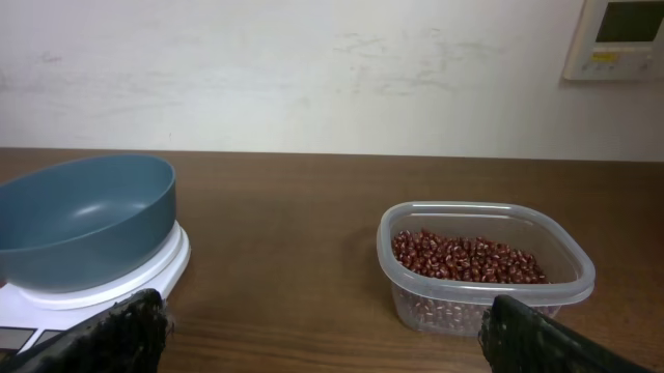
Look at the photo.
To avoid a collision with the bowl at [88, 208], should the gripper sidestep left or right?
right
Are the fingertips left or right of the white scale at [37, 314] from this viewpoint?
right
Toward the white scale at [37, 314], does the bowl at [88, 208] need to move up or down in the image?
down
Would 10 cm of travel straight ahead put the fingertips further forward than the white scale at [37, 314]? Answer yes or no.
no
